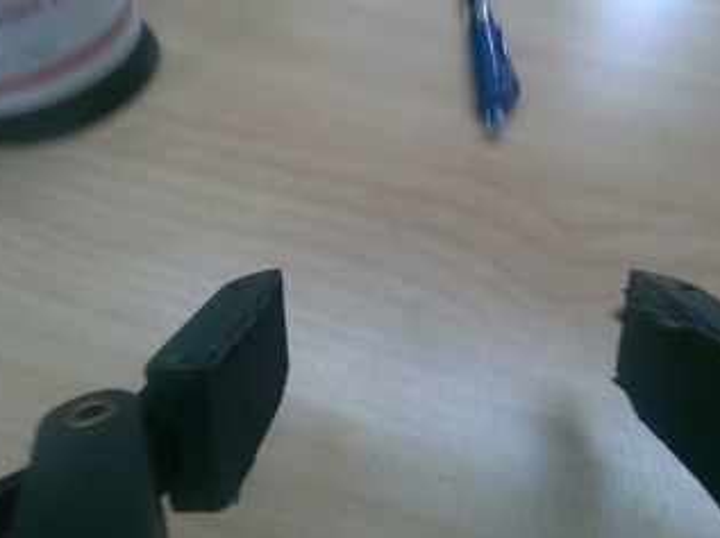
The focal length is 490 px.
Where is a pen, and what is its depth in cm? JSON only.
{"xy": [489, 66], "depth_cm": 17.8}
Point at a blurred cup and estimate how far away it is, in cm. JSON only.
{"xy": [37, 62], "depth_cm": 16.0}
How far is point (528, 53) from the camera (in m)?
0.194
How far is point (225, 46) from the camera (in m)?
0.206
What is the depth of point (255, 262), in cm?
14.9
